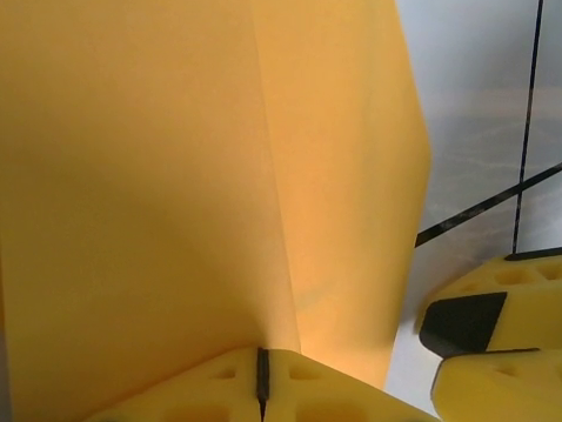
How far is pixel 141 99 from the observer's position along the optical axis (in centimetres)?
6.5

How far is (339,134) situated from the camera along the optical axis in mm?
100

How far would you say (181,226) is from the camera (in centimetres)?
7.5

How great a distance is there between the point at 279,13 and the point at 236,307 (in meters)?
0.05

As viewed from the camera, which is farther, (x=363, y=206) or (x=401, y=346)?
(x=401, y=346)

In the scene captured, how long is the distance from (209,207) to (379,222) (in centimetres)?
5.5

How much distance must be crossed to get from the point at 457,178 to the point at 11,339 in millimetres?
126

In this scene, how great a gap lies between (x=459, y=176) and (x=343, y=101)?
6.3cm

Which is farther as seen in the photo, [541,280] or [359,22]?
[541,280]

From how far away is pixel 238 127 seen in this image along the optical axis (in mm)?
79

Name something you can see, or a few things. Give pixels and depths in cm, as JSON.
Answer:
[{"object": "paper plane", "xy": [175, 154], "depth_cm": 7.1}]

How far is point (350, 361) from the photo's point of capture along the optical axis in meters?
0.12

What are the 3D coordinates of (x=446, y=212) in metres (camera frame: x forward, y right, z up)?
(0.143, 0.050, 0.000)

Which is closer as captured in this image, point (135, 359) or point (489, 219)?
point (135, 359)

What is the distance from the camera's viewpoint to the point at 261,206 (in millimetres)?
87

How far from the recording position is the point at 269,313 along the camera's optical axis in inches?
3.68

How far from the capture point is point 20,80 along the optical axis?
5.4 cm

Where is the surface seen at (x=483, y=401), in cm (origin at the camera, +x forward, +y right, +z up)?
(10.7, 4.5, -4.3)
